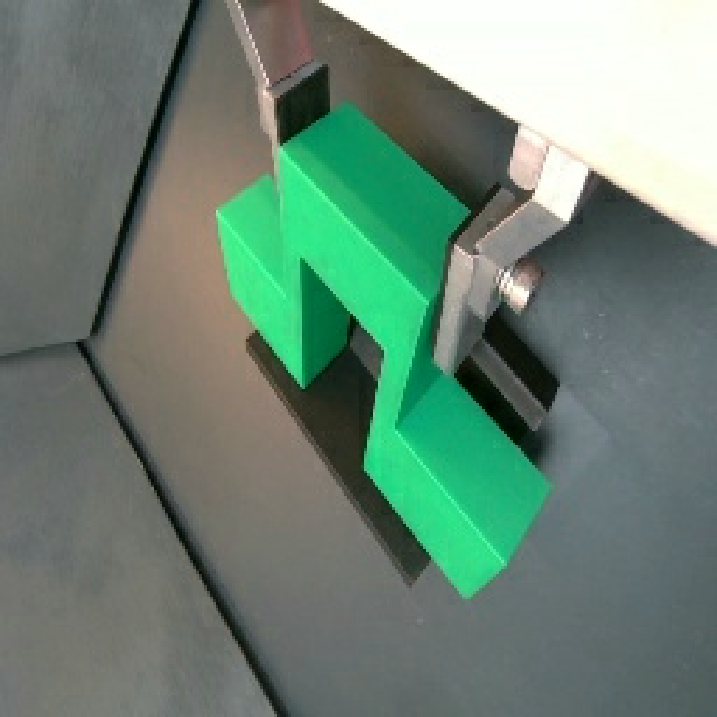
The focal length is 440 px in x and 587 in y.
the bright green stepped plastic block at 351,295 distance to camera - 15 cm.
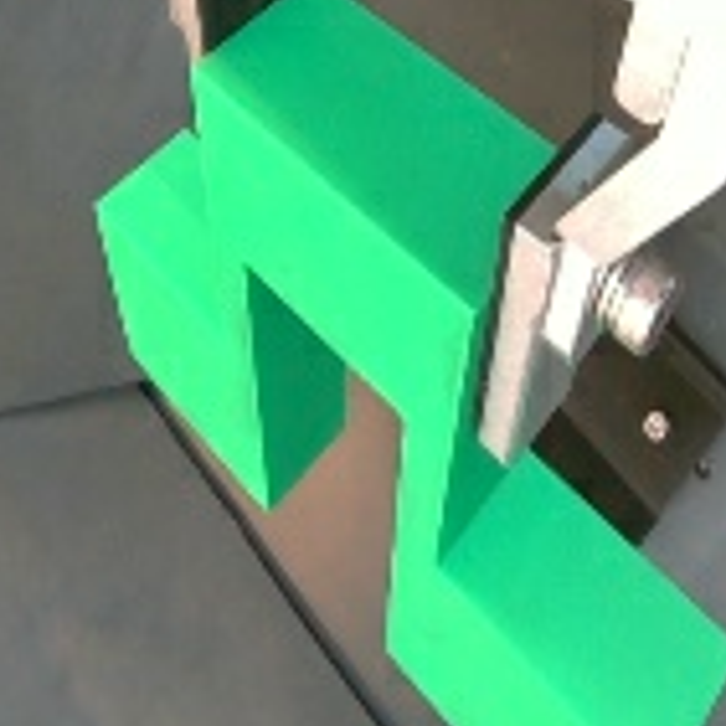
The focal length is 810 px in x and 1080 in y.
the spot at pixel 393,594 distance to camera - 17 cm.
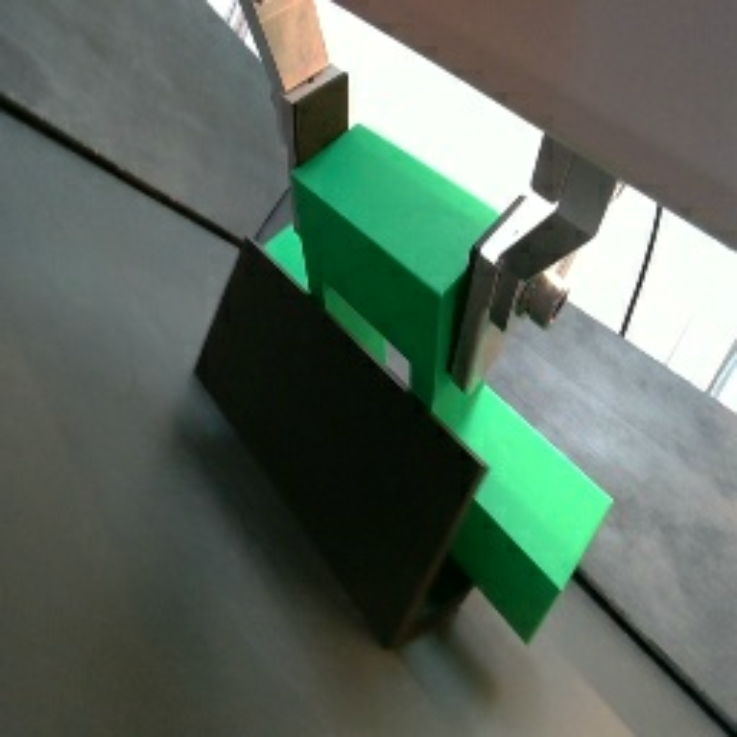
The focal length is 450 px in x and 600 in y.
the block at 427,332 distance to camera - 12 cm.
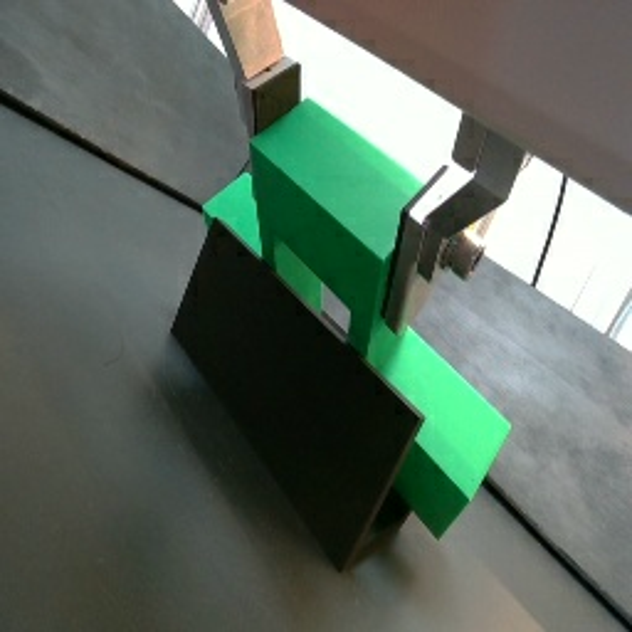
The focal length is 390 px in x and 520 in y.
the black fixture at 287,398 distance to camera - 15 cm.
